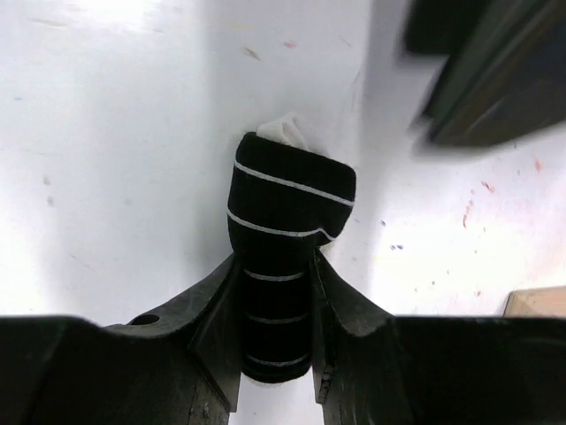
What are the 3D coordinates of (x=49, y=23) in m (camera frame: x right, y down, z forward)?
(-0.077, -0.060, 0.111)

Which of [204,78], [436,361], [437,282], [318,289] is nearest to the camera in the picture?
[436,361]

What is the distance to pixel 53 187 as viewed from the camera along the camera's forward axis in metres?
0.129

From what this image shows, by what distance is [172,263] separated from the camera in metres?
0.149

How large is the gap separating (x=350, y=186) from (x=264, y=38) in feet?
0.202

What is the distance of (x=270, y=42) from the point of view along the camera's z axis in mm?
125

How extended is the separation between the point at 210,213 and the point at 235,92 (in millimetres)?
49

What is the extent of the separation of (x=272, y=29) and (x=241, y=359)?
120 millimetres

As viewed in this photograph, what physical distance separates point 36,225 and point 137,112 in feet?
0.196

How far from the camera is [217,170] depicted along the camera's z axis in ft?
0.454

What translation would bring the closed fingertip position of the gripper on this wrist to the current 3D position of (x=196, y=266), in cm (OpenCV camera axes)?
(-3.5, 0.6, 0.2)

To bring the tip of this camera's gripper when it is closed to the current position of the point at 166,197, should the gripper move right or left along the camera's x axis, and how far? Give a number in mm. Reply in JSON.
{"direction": "left", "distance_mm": 44}

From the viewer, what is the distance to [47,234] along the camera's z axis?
0.134 m

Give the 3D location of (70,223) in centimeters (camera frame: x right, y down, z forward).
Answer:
(-8.6, 0.5, 13.5)

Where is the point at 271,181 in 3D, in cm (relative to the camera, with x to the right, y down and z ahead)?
(-0.6, -0.9, 11.1)

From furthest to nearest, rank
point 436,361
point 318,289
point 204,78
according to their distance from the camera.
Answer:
point 204,78 > point 318,289 > point 436,361

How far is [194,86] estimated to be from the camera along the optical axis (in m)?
0.125

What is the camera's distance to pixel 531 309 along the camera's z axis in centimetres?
18.2

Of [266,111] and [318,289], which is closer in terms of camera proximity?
[318,289]

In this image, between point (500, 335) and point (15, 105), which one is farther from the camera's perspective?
point (15, 105)

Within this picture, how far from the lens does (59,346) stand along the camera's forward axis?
0.111 ft

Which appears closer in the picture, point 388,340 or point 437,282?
point 388,340

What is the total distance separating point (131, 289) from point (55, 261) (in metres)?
0.031

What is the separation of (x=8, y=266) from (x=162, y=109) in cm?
8.9

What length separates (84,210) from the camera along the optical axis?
0.134 meters

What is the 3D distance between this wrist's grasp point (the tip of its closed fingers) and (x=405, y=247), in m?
0.065

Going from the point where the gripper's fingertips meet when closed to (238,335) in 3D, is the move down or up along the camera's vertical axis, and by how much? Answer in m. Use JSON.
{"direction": "down", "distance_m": 0.023}
